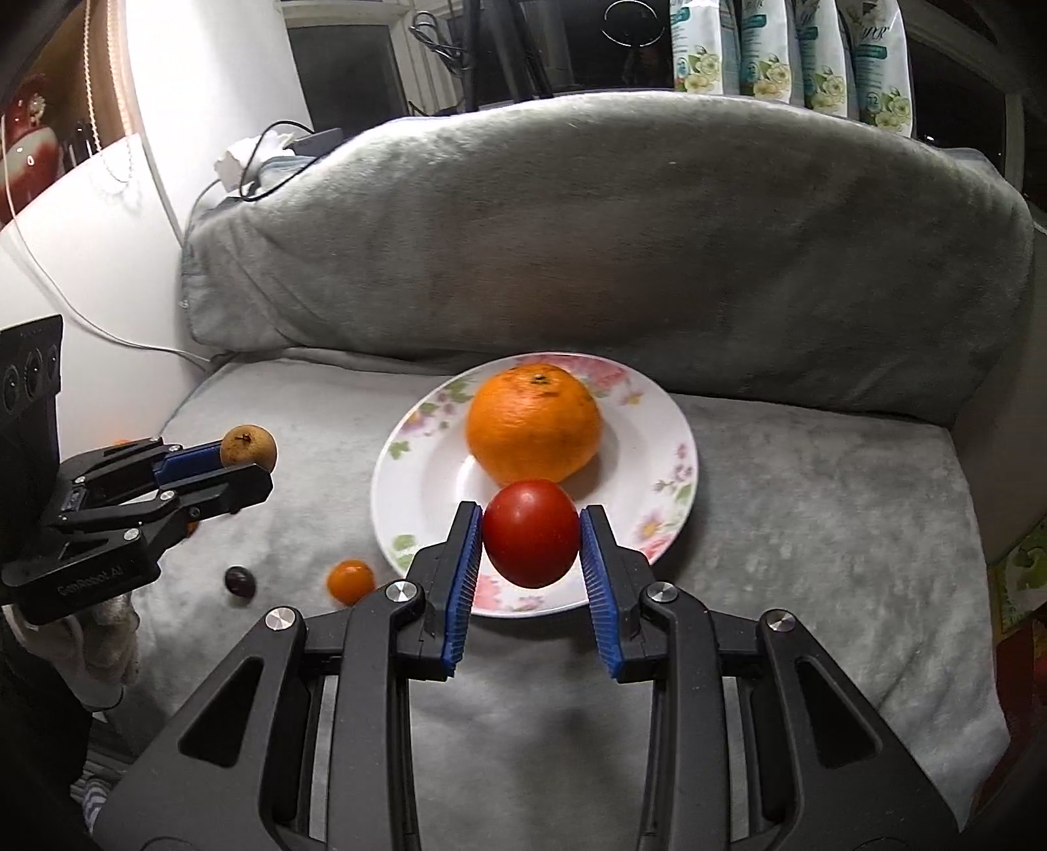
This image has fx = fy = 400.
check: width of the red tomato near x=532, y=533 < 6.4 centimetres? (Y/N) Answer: Y.
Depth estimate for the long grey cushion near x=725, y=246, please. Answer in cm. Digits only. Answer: 19.0
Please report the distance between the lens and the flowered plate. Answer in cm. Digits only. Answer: 21.3
